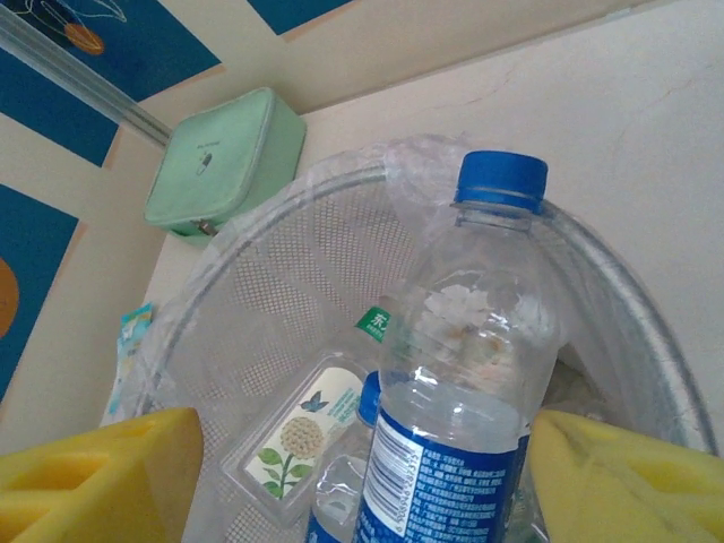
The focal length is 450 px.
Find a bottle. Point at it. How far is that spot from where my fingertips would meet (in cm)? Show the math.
Where the fingertips would meet: pixel (366, 430), depth ≈ 9.4 cm
Bottle: pixel (468, 361), depth ≈ 14.4 cm
Forward = object depth - fingertip depth = 14.4 - 9.4 = 5.0 cm
Right of the fingertips ≈ 3.4 cm
Down from the fingertips ≈ -0.5 cm
Straight-line distance = √(forward² + right² + down²) = √(5.0² + 3.4² + (-0.5)²) = 6.1 cm
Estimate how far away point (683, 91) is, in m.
0.429
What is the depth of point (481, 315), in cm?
14.7
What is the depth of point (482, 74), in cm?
57.9
